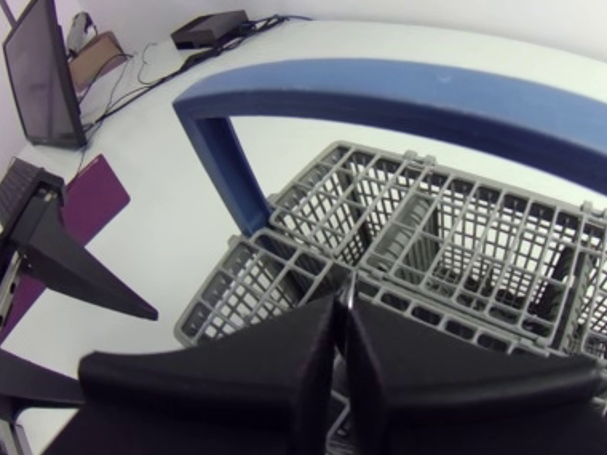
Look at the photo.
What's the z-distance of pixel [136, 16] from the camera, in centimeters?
Maybe 128.5 centimeters.
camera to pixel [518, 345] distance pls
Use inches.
Roughly 4.0 inches from the viewpoint.
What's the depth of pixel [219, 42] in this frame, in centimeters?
It's roughly 79.5 centimeters from the lens.
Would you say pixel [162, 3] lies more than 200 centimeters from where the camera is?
No.
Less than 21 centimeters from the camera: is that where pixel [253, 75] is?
Yes.
